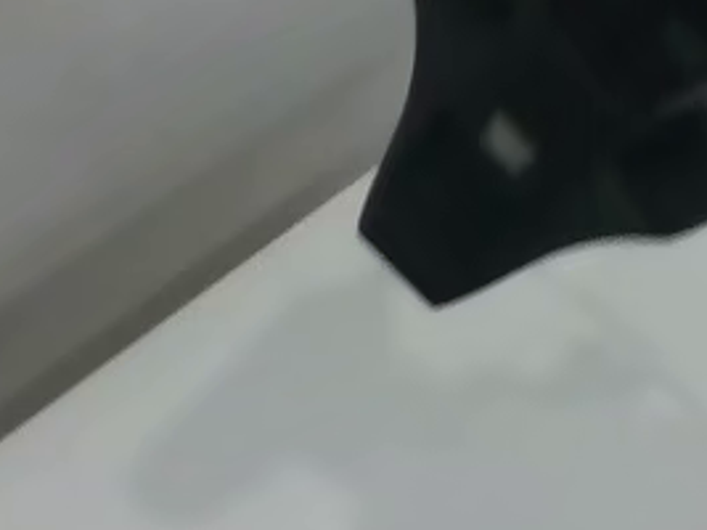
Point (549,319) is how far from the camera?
0.467 m
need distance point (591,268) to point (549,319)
0.025 m
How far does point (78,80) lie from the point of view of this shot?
0.483 m
